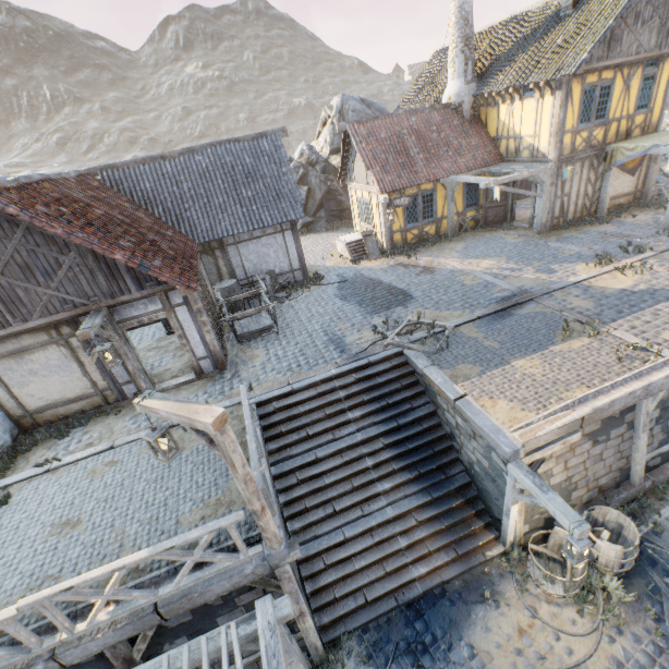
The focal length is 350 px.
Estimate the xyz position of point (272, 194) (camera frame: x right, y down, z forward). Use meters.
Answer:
(-2.44, -5.57, 13.89)

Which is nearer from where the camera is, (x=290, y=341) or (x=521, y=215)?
(x=290, y=341)

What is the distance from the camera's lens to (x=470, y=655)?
6.66m

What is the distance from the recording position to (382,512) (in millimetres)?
8240

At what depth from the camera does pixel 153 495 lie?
7184mm

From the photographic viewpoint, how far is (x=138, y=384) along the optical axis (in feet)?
31.9

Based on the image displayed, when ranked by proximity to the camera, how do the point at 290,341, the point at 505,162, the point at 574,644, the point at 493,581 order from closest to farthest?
the point at 574,644 < the point at 493,581 < the point at 290,341 < the point at 505,162

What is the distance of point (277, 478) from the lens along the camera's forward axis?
27.8 ft

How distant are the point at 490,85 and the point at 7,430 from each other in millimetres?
21622

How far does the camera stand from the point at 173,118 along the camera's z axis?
68566 mm

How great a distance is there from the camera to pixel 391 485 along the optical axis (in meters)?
8.43

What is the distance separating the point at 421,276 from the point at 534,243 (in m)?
5.39

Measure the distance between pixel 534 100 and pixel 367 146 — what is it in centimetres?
693

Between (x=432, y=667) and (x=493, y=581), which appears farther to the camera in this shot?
(x=493, y=581)

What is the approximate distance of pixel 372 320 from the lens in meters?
11.8

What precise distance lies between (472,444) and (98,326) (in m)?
8.94

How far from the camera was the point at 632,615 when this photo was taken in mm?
6718

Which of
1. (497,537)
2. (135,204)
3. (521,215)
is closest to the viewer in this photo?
(497,537)

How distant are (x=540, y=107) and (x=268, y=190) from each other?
11.5 meters

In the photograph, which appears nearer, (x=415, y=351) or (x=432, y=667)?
(x=432, y=667)

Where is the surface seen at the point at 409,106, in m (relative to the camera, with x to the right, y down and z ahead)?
(4.67, -14.29, 21.82)

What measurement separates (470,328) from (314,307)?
580 cm

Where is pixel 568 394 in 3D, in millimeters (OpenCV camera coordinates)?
(5045, 1301, 7488)
